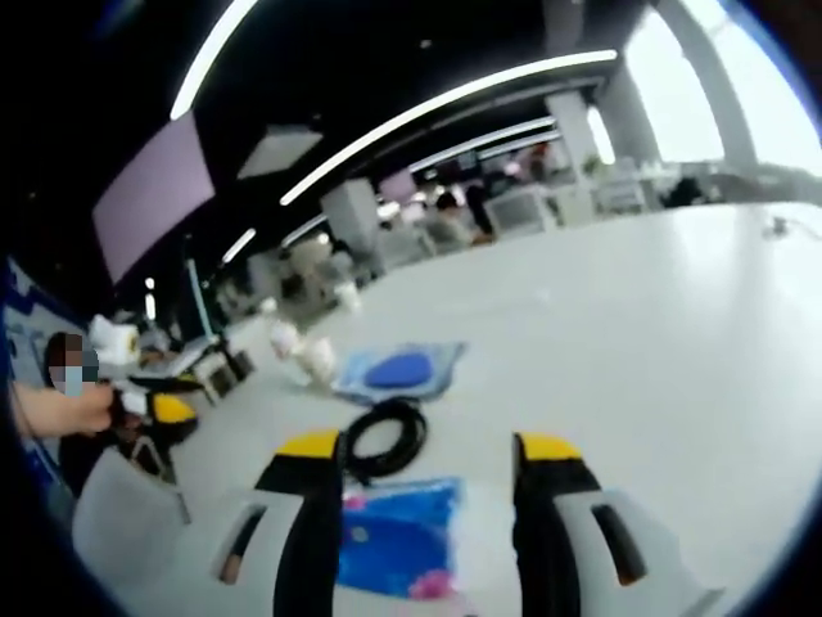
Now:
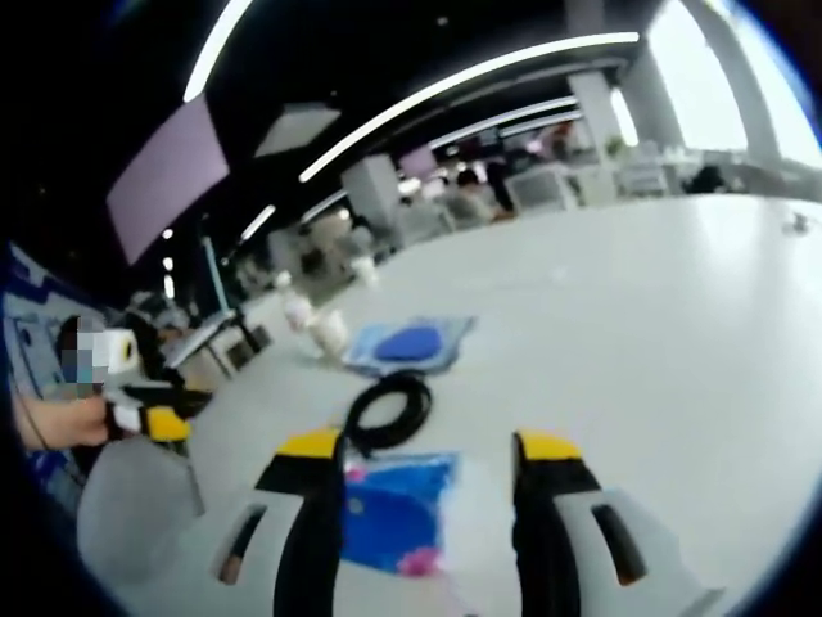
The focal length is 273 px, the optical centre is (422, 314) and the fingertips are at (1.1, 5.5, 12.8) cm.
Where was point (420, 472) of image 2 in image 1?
[423, 498]
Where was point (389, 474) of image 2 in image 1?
[391, 501]
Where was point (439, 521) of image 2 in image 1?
[449, 545]
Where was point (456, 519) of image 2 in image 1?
[464, 541]
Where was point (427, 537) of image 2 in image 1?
[437, 561]
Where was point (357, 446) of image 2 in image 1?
[354, 475]
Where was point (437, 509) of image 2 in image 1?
[446, 534]
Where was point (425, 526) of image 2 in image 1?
[434, 550]
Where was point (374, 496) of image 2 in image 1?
[377, 524]
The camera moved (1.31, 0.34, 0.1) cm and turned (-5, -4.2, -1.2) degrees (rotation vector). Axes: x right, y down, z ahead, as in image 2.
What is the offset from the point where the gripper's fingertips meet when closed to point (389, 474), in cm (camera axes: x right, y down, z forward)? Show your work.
Match in image 1: (391, 501)
Lens distortion: too large to triangulate
Estimated depth ≈ 20.6 cm
Right of the camera ≈ -2.9 cm
Down from the camera ≈ 13.9 cm
From the fingertips = (right, down, depth) - fingertips = (-2.9, 13.9, 20.6) - (1.1, 5.5, 12.8) = (-4.0, 8.4, 7.8) cm
If I closed now, would that point be between the fingertips? no
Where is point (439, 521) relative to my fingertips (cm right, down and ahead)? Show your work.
Match in image 1: (449, 545)
Lens distortion: large, but it has little effect on this depth
Without the rotation = (449, 545) rotated by (5, 4.2, 1.2) degrees = (463, 509)
Shift in x = 463 - 439 = 24 px
Pixels from centre = 463 - 422 = 41 px
Depth = (focal length * move right - pixels from centre * move ahead) / shift = (273 * 1.31 - 41 * 0.1) / 24 = (357.63 - 4.1) / 24 = 353.53 / 24 = 14.7 cm
Right of the camera ≈ 1.2 cm
Down from the camera ≈ 14.1 cm
From the fingertips = (right, down, depth) - fingertips = (1.2, 14.1, 14.7) - (1.1, 5.5, 12.8) = (0.1, 8.6, 1.9) cm
If I closed now, would that point be between the fingertips? no
